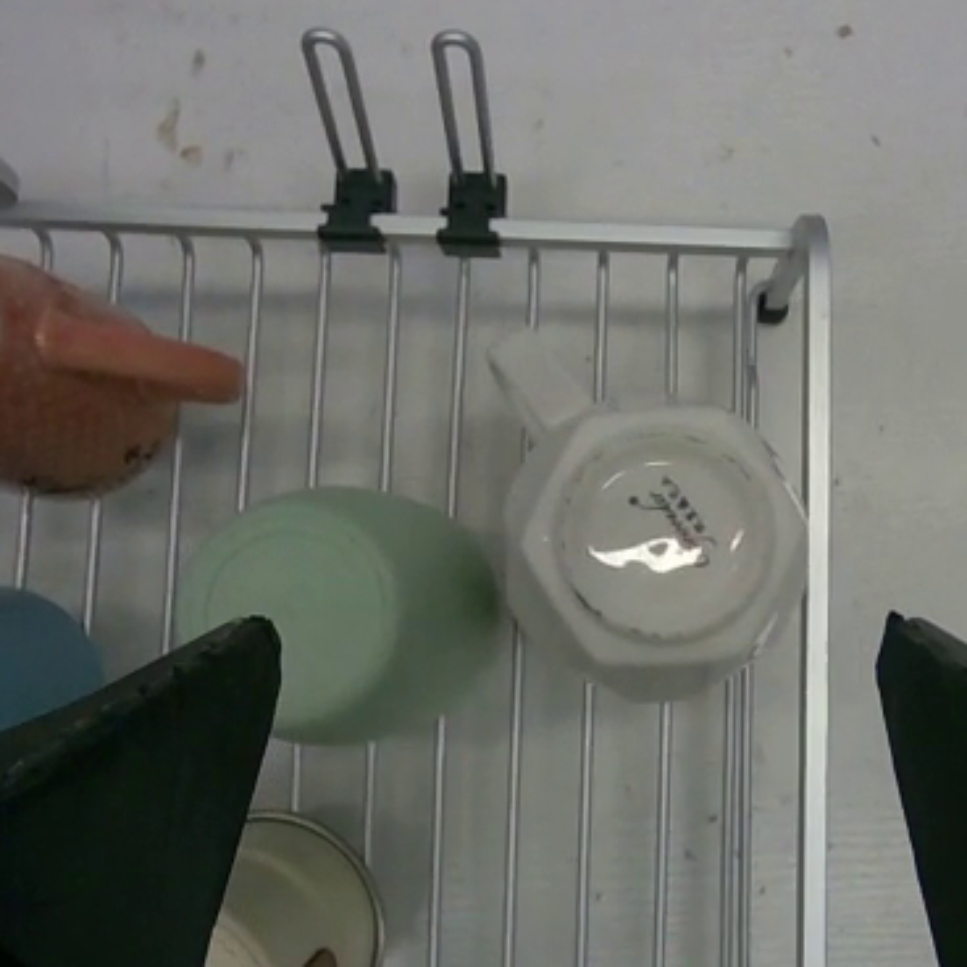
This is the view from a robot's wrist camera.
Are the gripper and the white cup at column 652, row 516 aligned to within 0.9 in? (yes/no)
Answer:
No.
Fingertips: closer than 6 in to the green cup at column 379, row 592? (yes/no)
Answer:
Yes.
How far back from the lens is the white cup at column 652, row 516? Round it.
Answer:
9 in.
